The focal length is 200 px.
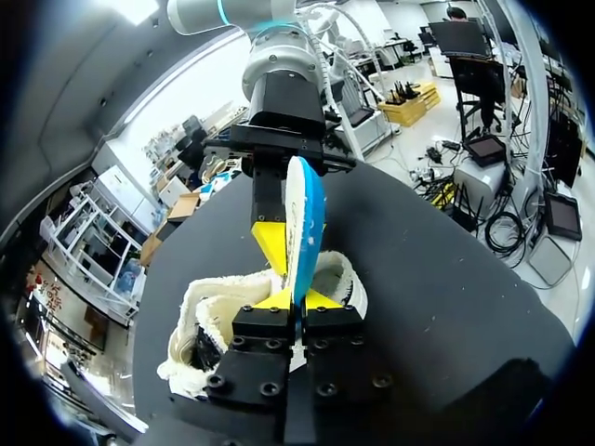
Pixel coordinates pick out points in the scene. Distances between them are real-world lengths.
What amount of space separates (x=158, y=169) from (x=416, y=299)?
5126 mm

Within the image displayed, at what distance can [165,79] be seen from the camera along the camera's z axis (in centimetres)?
271.3

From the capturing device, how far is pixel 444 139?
50.90 inches

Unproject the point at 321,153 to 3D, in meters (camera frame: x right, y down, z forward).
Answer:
(0.018, -0.053, 0.156)

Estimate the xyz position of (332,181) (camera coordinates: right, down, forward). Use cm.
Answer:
(5.4, -5.9, 31.6)

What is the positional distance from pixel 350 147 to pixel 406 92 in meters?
0.994

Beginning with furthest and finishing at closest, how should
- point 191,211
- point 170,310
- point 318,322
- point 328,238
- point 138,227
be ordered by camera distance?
point 138,227
point 191,211
point 170,310
point 328,238
point 318,322

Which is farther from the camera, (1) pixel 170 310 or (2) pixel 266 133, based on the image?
(1) pixel 170 310

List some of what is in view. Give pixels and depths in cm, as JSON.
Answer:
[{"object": "insole", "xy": [305, 218], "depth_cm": 9.3}, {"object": "shoe", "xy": [209, 307], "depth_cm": 11.5}]

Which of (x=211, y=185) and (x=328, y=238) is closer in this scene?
(x=328, y=238)

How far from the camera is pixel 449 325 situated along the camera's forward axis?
0.107 m

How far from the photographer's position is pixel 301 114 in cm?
14.3

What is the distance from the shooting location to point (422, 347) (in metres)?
0.109

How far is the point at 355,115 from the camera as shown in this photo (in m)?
1.542

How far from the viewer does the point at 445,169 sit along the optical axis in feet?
3.611

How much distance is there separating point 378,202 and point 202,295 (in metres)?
0.223

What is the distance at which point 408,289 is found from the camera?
0.494ft

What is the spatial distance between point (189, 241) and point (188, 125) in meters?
4.236
